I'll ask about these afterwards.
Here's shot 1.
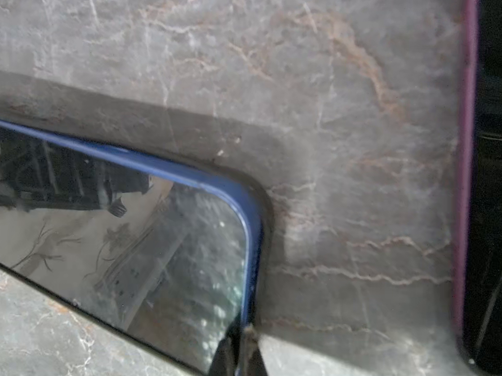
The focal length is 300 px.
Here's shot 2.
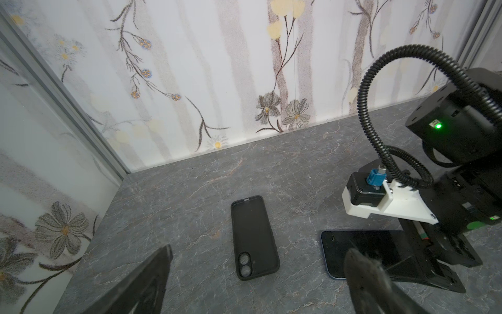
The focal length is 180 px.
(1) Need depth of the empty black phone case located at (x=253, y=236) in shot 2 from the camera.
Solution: Approximately 0.336m.
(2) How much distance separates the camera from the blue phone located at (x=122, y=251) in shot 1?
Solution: Approximately 0.110m.
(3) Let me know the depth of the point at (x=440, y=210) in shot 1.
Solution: Approximately 0.074m.
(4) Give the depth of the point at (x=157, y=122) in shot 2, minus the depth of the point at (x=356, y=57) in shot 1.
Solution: 0.450m.
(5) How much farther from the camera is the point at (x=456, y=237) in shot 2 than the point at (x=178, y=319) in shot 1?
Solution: 0.081m.
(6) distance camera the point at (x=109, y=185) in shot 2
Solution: Approximately 0.519m.
